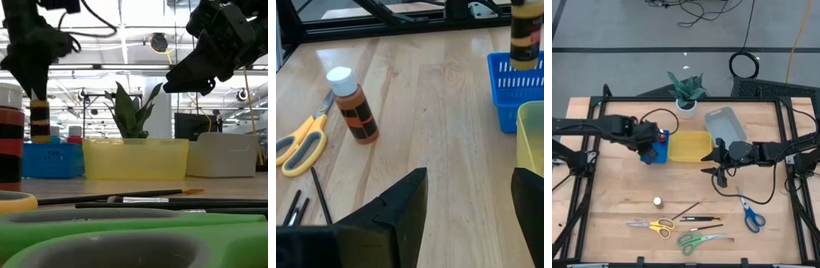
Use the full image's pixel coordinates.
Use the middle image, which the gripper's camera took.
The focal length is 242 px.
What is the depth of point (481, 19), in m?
0.510
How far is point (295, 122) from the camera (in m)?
0.359
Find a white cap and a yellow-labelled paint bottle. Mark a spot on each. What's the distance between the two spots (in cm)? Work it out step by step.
White cap: pixel (341, 81), depth ≈ 25.2 cm
Yellow-labelled paint bottle: pixel (527, 33), depth ≈ 23.8 cm
Offset across the image ≈ 19.5 cm
Depth offset = 25.2 - 23.8 = 1.4 cm
Distance = √(offset across the image² + depth offset²) = √(19.5² + 1.4²) = 19.6 cm
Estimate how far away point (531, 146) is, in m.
0.290
